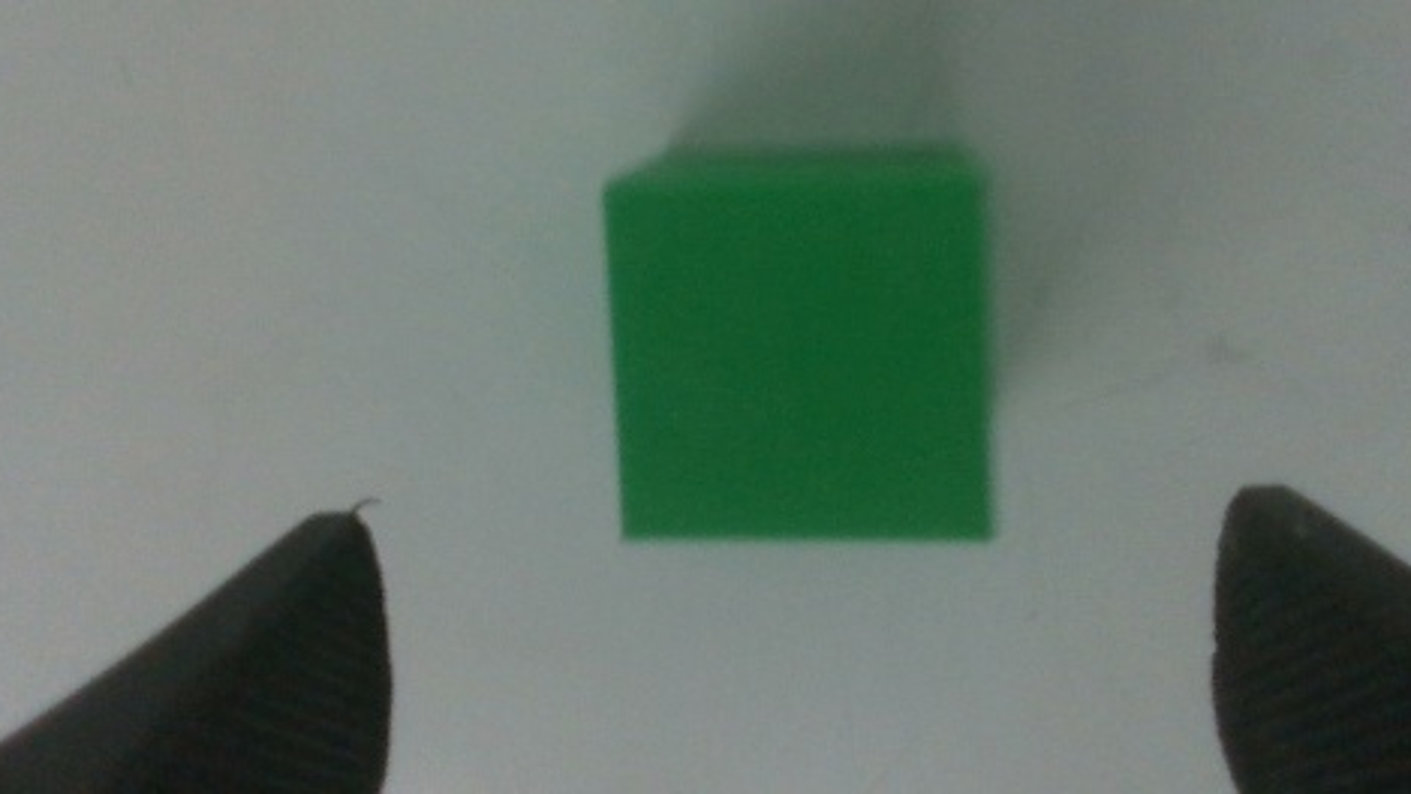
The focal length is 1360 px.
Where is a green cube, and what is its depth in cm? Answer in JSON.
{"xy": [798, 302], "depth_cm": 17.8}
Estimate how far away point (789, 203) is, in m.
0.177
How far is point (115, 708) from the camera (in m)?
0.085
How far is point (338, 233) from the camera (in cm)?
23.0
